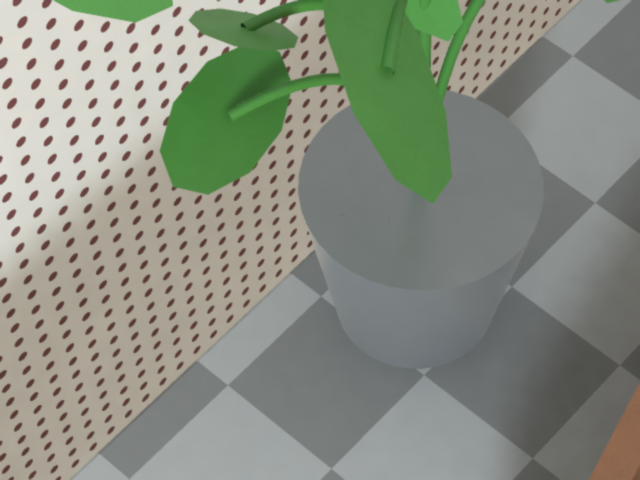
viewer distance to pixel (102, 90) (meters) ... 0.978
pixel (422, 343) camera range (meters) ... 0.772
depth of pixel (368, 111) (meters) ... 0.482
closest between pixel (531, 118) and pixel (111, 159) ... pixel (531, 118)
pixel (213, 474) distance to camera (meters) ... 0.774
